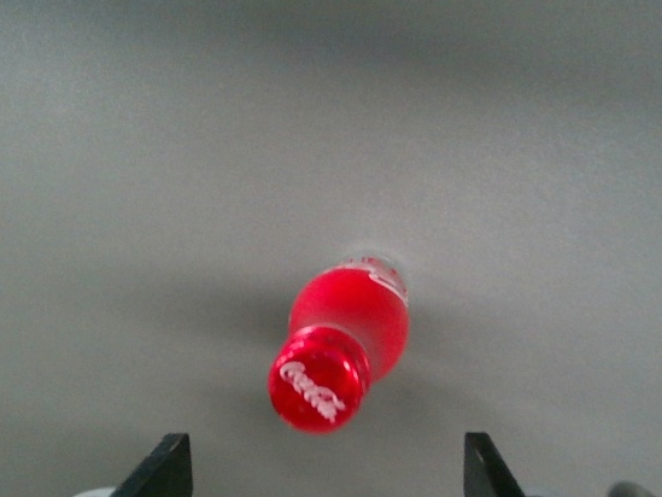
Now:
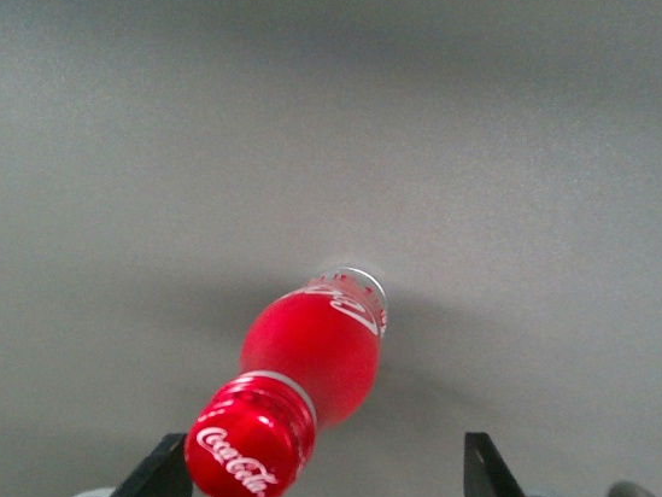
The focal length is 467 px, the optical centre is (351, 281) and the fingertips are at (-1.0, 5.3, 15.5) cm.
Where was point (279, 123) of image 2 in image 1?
[308, 118]
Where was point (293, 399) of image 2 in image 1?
[355, 344]
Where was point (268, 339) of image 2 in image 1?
[319, 303]
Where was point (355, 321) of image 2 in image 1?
[390, 292]
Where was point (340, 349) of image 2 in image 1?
[382, 313]
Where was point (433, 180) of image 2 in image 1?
[451, 173]
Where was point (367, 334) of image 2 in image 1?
[400, 304]
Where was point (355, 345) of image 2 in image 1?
[392, 312]
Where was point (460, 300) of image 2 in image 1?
[474, 284]
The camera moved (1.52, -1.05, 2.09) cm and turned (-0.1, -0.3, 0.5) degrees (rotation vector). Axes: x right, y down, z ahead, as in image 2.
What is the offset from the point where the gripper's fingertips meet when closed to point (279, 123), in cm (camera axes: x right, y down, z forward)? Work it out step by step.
Same point in image 1: (308, 118)
Lens distortion: small
With the camera's turn undone = (308, 118) rotated by (0.1, 0.3, -0.5) degrees = (309, 118)
Disparity in x = 309 - 279 = 30 px
Pixels from centre = 309 - 351 = -42 px
Depth = (focal length * move right - pixels from centre * move ahead) / disparity = (467 * 1.52 - (-42) * 2.09) / 30 = (709.84 - (-87.78)) / 30 = 797.62 / 30 = 26.6 cm
Right of the camera = (x - centre x) * depth / focal length = (279 - 351) * 26.6 / 467 = -4.1 cm
Down from the camera = (y - centre y) * depth / focal length = (123 - 281) * 26.6 / 467 = -9.0 cm
From the fingertips = (right, down, depth) - fingertips = (-4.1, -9.0, 26.6) - (-1.0, 5.3, 15.5) = (-3.1, -14.3, 11.1) cm
Between the fingers? no
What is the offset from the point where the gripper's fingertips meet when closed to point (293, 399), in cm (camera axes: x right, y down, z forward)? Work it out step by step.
Same point in image 1: (355, 344)
Lens distortion: small
With the camera's turn undone = (355, 344) rotated by (0.1, 0.3, -0.5) degrees = (358, 343)
Disparity in x = 358 - 293 = 65 px
Pixels from centre = 358 - 351 = 7 px
Depth = (focal length * move right - pixels from centre * move ahead) / disparity = (467 * 1.52 - 7 * 2.09) / 65 = (709.84 - 14.63) / 65 = 695.21 / 65 = 10.7 cm
Right of the camera = (x - centre x) * depth / focal length = (293 - 351) * 10.7 / 467 = -1.3 cm
Down from the camera = (y - centre y) * depth / focal length = (399 - 281) * 10.7 / 467 = 2.7 cm
From the fingertips = (right, down, depth) - fingertips = (-1.3, 2.7, 10.7) - (-1.0, 5.3, 15.5) = (-0.3, -2.6, -4.8) cm
Between the fingers? no
